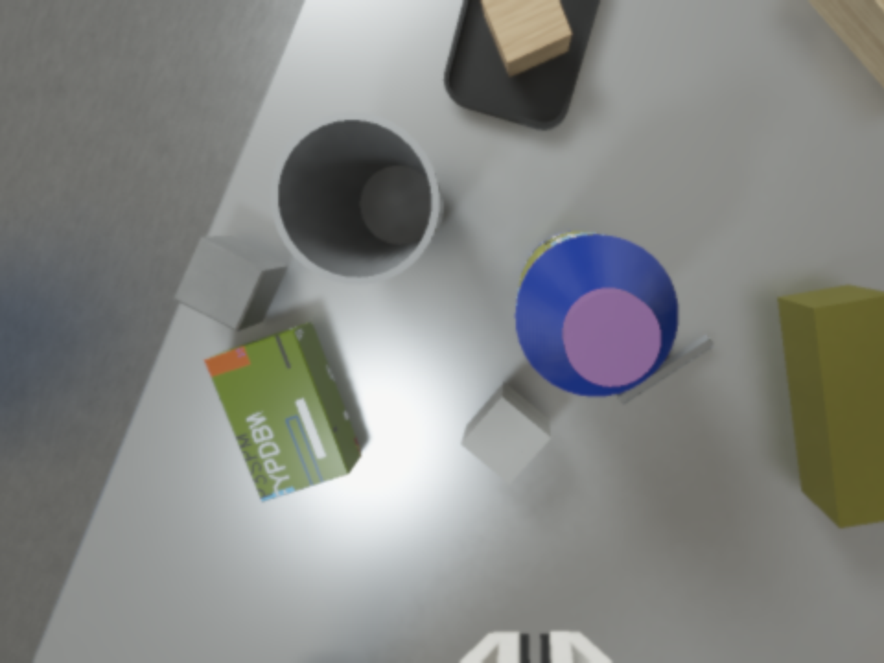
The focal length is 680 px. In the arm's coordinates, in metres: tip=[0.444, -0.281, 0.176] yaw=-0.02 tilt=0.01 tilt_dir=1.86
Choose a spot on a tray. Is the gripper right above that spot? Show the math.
Tray: pixel (527, 89)
Spot straight below the gripper: (530, 346)
Offset right in the image ≈ 0.000 m
Offset up in the image ≈ 0.137 m
Image right, in the arm's axes = (cos(yaw), sin(yaw)) = (cos(-0.02), sin(-0.02)) = (1.000, -0.020)
Image up, in the arm's axes = (-sin(yaw), cos(yaw)) = (0.020, 1.000)
Move = offset right × image right + offset up × image up = 0.000 × (1.000, -0.020) + 0.137 × (0.020, 1.000) = (0.003, 0.137) m
Goal = tip + move = (0.444, -0.281) + (0.003, 0.137) = (0.447, -0.144) m
Distance to move = √(0.003² + 0.137²) = 0.137 m
Lined up (within 0.02 m)? 0.137 ≥ 0.02, so no
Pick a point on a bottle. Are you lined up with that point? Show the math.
Bottle: pixel (601, 319)
Spot straight below the gripper: (530, 346)
Offset right in the image ≈ 0.022 m
Offset up in the image ≈ 0.038 m
Image right, in the arm's axes = (cos(yaw), sin(yaw)) = (cos(-0.02), sin(-0.02)) = (1.000, -0.020)
Image up, in the arm's axes = (-sin(yaw), cos(yaw)) = (0.020, 1.000)
Move = offset right × image right + offset up × image up = 0.022 × (1.000, -0.020) + 0.038 × (0.020, 1.000) = (0.023, 0.038) m
Goal = tip + move = (0.444, -0.281) + (0.023, 0.038) = (0.467, -0.243) m
Distance to move = √(0.023² + 0.038²) = 0.044 m
Lined up (within 0.02 m)? 0.044 ≥ 0.02, so no
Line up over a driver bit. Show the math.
Driver bit: pixel (669, 367)
Spot straight below the gripper: (530, 346)
Offset right in the image ≈ 0.076 m
Offset up in the image ≈ -0.011 m
Image right, in the arm's axes = (cos(yaw), sin(yaw)) = (cos(-0.02), sin(-0.02)) = (1.000, -0.020)
Image up, in the arm's axes = (-sin(yaw), cos(yaw)) = (0.020, 1.000)
Move = offset right × image right + offset up × image up = 0.076 × (1.000, -0.020) + (-0.011) × (0.020, 1.000) = (0.076, -0.013) m
Goal = tip + move = (0.444, -0.281) + (0.076, -0.013) = (0.520, -0.294) m
Distance to move = √(0.076² + (-0.013)²) = 0.077 m
Lined up before the move (within 0.02 m)? 0.077 ≥ 0.02, so no
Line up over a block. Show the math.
Block: pixel (507, 433)
Spot straight below the gripper: (530, 346)
Offset right in the image ≈ -0.013 m
Offset up in the image ≈ -0.040 m
Image right, in the arm's axes = (cos(yaw), sin(yaw)) = (cos(-0.02), sin(-0.02)) = (1.000, -0.020)
Image up, in the arm's axes = (-sin(yaw), cos(yaw)) = (0.020, 1.000)
Move = offset right × image right + offset up × image up = -0.013 × (1.000, -0.020) + (-0.040) × (0.020, 1.000) = (-0.014, -0.040) m
Goal = tip + move = (0.444, -0.281) + (-0.014, -0.040) = (0.430, -0.321) m
Distance to move = √((-0.014)² + (-0.040)²) = 0.042 m
Lined up before the move (within 0.02 m)? 0.042 ≥ 0.02, so no
